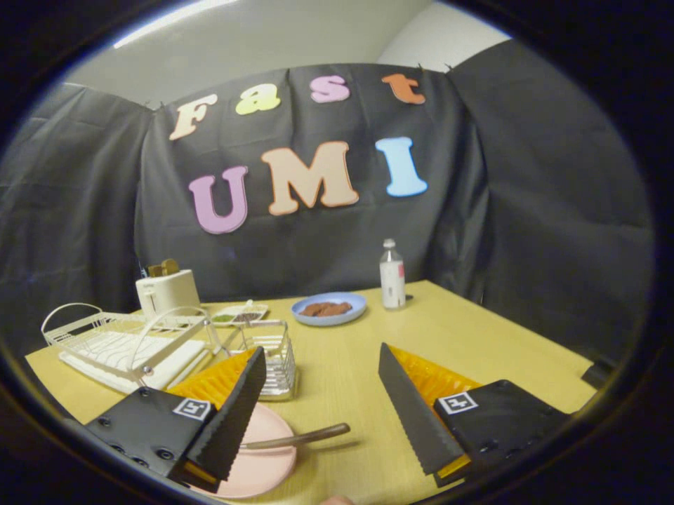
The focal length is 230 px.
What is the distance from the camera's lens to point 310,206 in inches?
34.14

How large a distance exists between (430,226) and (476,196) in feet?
0.847

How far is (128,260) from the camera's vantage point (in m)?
0.751

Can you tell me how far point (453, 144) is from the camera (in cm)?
74.8

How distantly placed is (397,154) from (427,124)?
249mm

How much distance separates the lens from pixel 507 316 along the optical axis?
2.239 ft

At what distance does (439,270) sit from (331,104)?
94.1cm

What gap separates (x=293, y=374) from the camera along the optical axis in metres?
0.277

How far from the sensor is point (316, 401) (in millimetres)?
231

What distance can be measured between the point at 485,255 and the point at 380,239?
0.441 meters

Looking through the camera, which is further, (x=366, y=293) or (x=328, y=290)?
(x=328, y=290)

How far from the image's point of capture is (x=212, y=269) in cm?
88.6

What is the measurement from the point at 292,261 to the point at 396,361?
80.2cm

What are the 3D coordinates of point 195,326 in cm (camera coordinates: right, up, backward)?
(-25.7, -15.3, -34.2)

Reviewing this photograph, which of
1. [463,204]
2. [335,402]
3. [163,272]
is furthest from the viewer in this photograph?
[463,204]

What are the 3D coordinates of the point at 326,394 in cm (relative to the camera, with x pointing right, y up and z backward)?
(-1.1, -21.2, -24.5)

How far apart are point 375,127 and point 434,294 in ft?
2.589

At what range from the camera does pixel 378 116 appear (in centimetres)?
82.7

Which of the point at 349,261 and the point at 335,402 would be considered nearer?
the point at 335,402

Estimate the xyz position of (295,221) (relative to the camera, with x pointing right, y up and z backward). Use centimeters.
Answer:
(-15.8, 13.6, -87.4)

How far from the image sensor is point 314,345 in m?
0.398

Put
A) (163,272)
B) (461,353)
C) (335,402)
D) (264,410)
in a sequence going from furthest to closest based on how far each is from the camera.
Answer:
1. (163,272)
2. (461,353)
3. (335,402)
4. (264,410)
